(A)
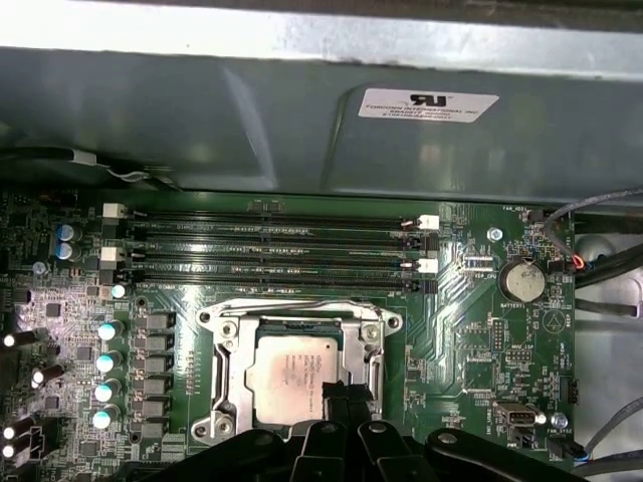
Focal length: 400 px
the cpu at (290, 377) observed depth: 19.0 cm
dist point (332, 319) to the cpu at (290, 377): 3.4 cm
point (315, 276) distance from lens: 19.9 cm
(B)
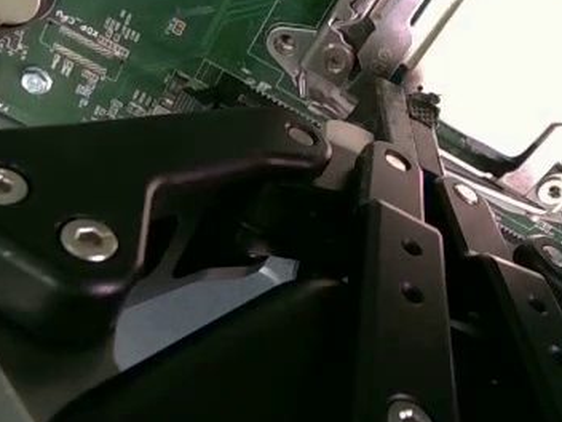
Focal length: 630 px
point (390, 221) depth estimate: 9.6 cm
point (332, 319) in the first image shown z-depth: 19.5 cm
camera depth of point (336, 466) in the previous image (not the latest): 9.0 cm
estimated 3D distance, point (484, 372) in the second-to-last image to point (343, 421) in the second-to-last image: 11.2 cm
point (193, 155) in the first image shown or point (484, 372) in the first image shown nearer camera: point (193, 155) in the first image shown
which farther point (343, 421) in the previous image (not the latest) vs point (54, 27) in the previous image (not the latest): point (343, 421) in the previous image (not the latest)
